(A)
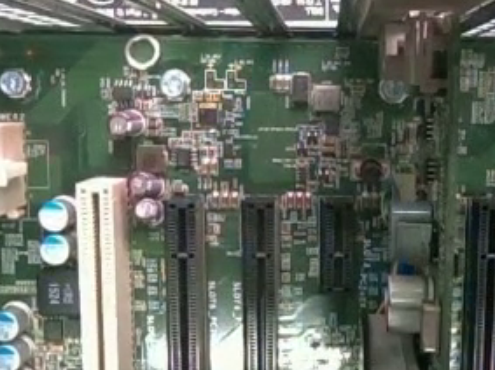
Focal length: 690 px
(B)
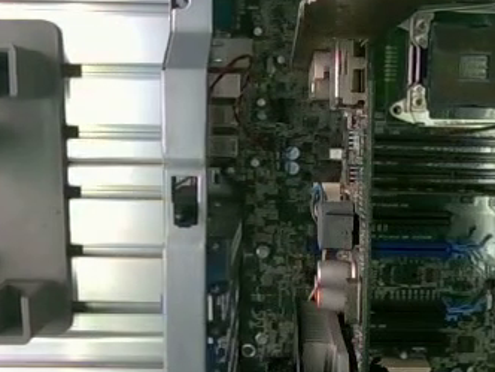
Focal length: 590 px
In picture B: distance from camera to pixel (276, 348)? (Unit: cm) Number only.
38.8
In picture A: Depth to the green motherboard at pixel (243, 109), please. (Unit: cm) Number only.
18.8
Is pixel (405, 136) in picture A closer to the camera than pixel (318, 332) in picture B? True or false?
false
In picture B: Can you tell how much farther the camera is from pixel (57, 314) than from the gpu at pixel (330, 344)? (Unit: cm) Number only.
27.0
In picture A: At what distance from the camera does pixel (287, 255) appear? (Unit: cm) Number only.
19.1
